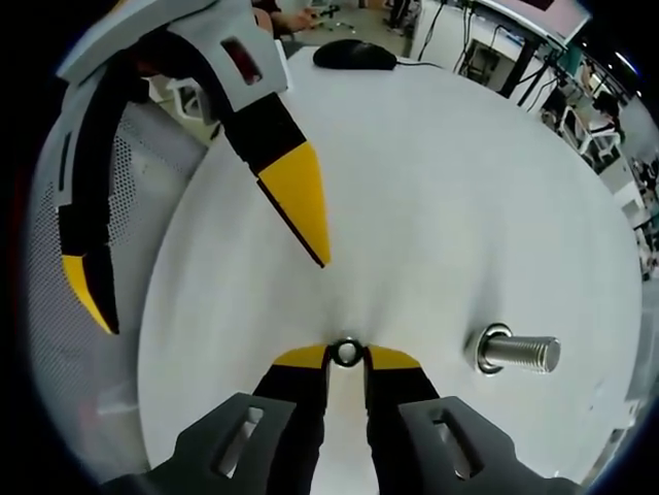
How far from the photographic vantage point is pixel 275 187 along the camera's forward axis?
0.076 metres

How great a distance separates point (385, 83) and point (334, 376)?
297 millimetres

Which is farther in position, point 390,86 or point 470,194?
point 390,86

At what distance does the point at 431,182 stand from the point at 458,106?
0.147m

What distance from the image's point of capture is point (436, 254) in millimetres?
140

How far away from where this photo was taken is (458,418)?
0.046 metres

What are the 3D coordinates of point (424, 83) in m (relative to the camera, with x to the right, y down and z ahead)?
(0.116, -0.221, 0.206)

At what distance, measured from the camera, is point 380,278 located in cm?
13.5

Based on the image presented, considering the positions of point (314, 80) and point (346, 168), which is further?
point (314, 80)

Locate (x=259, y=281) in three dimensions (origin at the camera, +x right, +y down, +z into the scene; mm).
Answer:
(-49, 19, 135)

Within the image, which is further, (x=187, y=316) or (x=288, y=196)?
(x=187, y=316)

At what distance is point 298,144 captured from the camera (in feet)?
0.246

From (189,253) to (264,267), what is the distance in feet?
0.215

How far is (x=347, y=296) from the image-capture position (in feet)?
0.433

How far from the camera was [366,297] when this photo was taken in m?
0.132

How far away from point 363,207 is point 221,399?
0.169m

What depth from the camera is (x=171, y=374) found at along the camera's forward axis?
0.113 m
